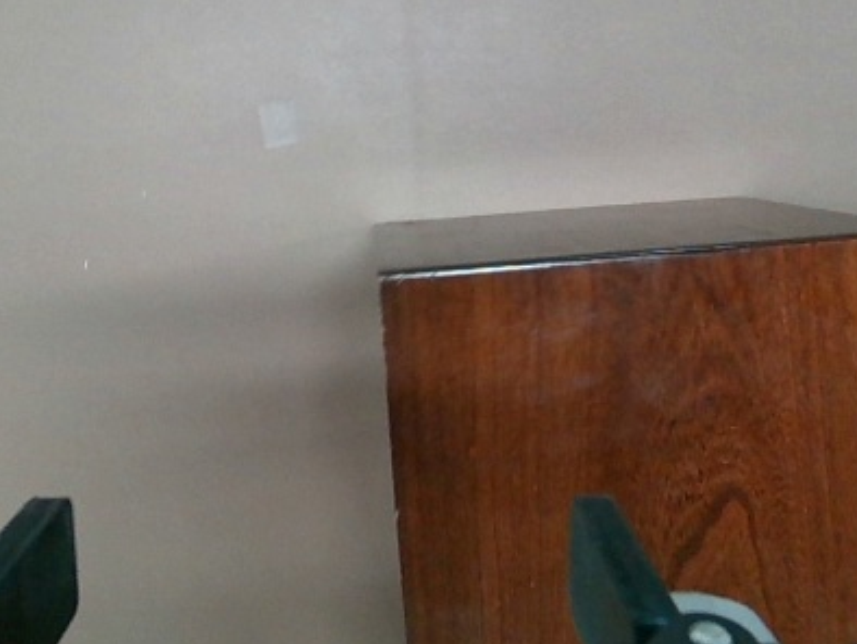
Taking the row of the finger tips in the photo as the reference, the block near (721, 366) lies above it.
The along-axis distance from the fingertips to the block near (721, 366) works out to 217 mm.
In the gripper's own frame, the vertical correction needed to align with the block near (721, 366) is 26 mm down.
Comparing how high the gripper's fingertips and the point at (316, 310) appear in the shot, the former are lower.
